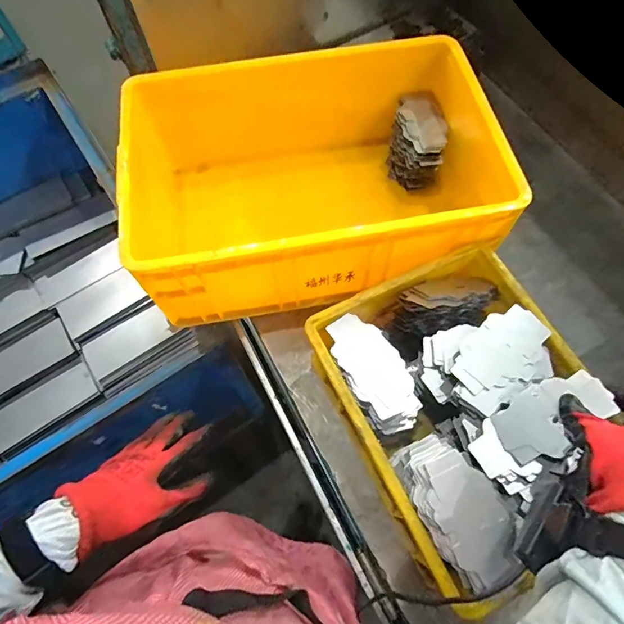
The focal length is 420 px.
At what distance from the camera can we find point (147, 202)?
57.8cm

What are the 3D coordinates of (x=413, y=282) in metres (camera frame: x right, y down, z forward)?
(0.127, -0.037, 0.530)

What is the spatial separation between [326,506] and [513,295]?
352 mm

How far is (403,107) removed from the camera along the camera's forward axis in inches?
27.04

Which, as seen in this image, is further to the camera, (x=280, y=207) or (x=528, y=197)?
(x=280, y=207)

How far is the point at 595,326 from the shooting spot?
63.3cm

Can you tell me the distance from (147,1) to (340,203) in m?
0.408

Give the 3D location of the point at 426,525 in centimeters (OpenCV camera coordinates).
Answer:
(11.2, 20.7, 41.1)

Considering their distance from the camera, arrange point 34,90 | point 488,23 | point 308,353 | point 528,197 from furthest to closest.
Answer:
point 34,90 → point 488,23 → point 308,353 → point 528,197

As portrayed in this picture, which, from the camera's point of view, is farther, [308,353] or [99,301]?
[99,301]

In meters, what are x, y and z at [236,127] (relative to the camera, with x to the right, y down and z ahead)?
(-0.126, -0.310, 0.710)

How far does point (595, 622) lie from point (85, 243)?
1.280 m

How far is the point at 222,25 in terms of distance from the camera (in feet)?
2.270

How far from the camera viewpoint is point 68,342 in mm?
1107

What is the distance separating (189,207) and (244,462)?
2.518 ft

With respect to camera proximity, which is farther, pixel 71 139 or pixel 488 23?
pixel 71 139

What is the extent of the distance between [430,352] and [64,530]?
39.7cm

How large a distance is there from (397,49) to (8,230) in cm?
111.5

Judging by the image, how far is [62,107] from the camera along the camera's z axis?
3.615ft

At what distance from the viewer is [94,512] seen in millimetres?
355

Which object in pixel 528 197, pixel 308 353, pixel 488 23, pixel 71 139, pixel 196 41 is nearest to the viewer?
pixel 528 197

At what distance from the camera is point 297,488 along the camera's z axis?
126.4 cm

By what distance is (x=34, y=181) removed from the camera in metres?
1.209
